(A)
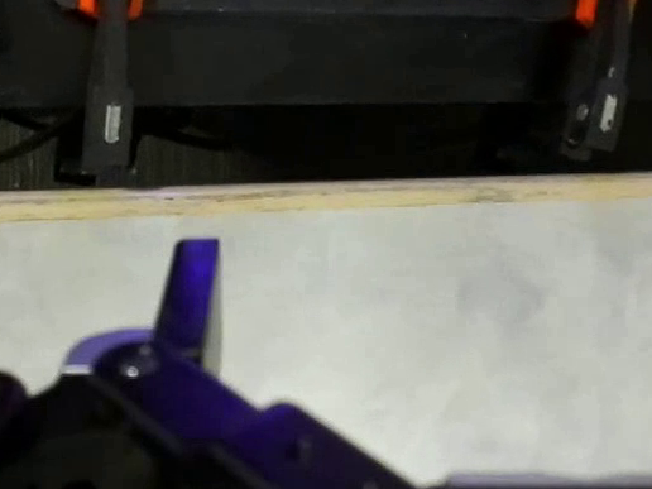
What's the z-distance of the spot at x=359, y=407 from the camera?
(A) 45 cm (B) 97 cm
A
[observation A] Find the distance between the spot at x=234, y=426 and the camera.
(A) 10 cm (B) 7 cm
A
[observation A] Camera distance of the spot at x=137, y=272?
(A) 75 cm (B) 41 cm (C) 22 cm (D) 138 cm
B
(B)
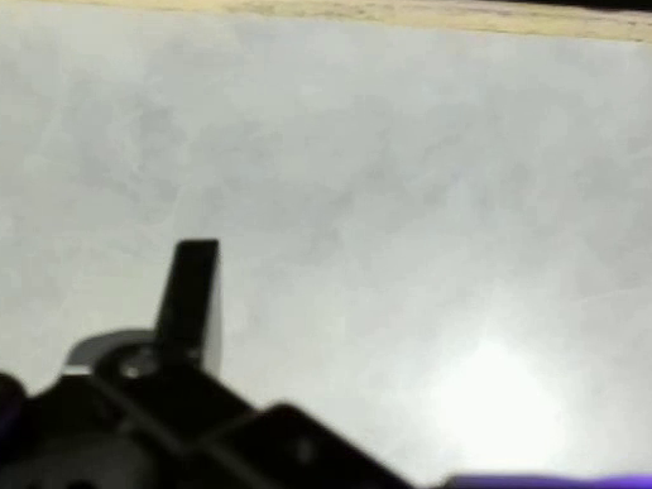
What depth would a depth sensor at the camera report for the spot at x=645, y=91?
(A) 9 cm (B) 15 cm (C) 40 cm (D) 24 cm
C
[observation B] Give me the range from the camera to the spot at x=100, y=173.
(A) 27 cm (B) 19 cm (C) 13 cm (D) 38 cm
D
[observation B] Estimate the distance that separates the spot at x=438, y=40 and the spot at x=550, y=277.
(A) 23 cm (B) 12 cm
B
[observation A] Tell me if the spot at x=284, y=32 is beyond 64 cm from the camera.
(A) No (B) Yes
A
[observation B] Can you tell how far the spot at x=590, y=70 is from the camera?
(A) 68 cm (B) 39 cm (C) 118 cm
B
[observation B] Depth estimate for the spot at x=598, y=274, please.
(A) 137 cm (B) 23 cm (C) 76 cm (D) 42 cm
D
